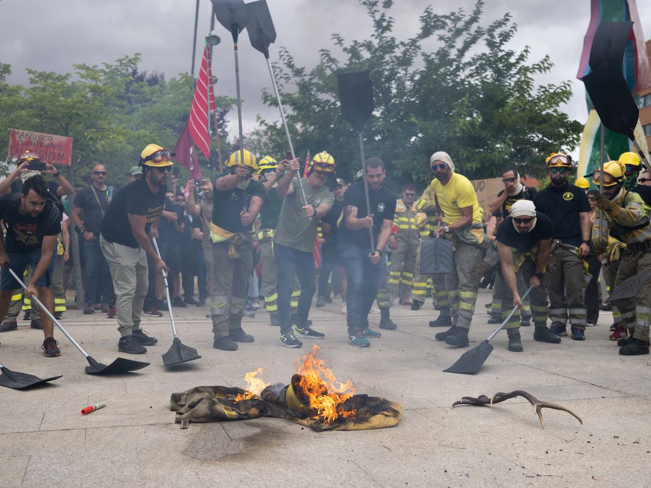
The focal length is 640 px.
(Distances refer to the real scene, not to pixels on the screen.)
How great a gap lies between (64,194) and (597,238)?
6723 millimetres

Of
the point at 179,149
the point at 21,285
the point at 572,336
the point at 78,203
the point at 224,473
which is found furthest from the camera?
the point at 179,149

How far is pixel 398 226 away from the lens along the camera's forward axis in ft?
36.9

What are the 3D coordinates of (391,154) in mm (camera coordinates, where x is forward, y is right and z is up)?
(16318, 1654, 2267)

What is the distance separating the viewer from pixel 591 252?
850cm

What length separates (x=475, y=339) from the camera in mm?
7701

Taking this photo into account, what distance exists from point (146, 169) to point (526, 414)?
4.25 m

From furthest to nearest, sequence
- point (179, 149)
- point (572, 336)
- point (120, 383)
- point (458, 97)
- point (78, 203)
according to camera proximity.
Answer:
point (458, 97) > point (179, 149) > point (78, 203) > point (572, 336) > point (120, 383)

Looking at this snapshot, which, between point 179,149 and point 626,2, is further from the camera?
point 179,149

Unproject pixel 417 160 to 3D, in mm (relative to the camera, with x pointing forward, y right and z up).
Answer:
(16096, 2284, 2090)

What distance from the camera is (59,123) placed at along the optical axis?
17823 mm

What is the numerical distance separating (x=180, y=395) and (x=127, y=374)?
1.21 metres

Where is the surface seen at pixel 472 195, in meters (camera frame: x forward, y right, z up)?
(7.52, 1.71, 0.56)

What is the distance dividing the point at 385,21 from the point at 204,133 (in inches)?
332

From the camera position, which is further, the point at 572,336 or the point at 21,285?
the point at 572,336

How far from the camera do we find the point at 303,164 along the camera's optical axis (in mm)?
18569

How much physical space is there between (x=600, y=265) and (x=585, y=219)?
126 cm

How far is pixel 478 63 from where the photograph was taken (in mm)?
17335

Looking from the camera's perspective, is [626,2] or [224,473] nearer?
[224,473]

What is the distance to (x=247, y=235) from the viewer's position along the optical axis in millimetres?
7117

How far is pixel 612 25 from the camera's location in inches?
246

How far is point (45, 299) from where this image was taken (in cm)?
631

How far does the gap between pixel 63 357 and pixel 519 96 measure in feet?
48.4
